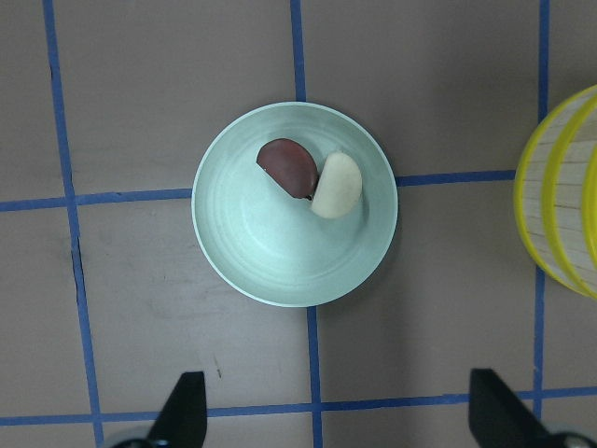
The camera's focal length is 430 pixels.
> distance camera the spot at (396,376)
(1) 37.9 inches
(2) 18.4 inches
2
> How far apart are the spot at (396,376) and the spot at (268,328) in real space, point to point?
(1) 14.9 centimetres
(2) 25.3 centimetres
1
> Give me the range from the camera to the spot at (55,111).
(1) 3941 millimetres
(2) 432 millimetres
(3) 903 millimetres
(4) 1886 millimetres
2
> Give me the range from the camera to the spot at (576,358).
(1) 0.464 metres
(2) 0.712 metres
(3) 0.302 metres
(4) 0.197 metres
1
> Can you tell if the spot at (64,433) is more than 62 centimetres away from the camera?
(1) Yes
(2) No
2
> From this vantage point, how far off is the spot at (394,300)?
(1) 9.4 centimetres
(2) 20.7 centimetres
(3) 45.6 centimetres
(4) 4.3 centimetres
3
